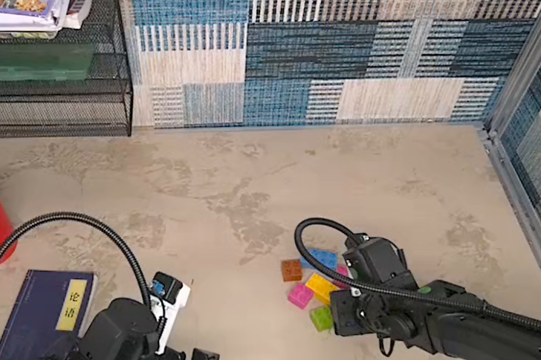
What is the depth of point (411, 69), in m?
1.171
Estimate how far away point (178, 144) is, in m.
1.215
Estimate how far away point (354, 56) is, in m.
1.143
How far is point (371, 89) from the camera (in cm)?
121.1
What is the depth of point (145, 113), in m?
1.232
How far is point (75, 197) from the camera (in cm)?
113.8
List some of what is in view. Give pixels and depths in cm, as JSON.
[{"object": "black wire shelf rack", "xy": [77, 78], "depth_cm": 96.2}]
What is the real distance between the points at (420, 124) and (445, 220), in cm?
28.3
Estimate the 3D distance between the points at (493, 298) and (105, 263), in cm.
69.1
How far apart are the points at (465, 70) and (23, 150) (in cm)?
94.6
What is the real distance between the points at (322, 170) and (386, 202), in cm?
14.2
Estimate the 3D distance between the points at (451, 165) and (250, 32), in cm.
50.5
